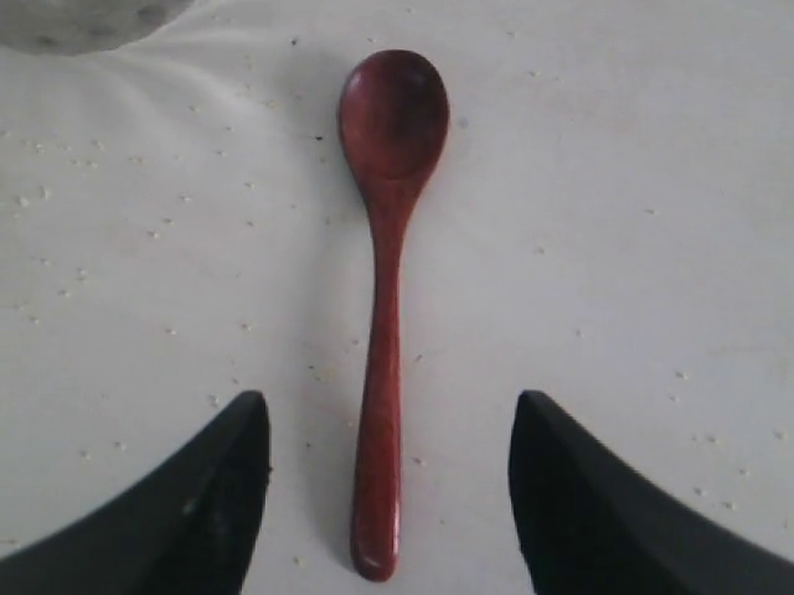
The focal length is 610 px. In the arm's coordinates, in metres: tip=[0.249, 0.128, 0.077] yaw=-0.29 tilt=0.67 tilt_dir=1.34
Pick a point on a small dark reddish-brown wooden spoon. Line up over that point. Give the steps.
Small dark reddish-brown wooden spoon: at (392, 105)
Going straight down, the gripper lands at: (397, 447)
Offset right in the picture: about -0.004 m
Offset up in the picture: about 0.124 m
Picture right, in the arm's axes = (cos(yaw), sin(yaw)) = (cos(-0.29), sin(-0.29)) = (0.958, -0.286)
Picture up, in the arm's axes = (-sin(yaw), cos(yaw)) = (0.286, 0.958)
Move = offset right * picture right + offset up * picture up = -0.004 * (0.958, -0.286) + 0.124 * (0.286, 0.958) = (0.032, 0.120) m
Goal = tip + move = (0.249, 0.128) + (0.032, 0.120) = (0.281, 0.248) m
Distance to move = sqrt(0.032^2 + 0.120^2) = 0.124 m
Lined up already (within 0.02 m)? 0.124 >= 0.02, so no
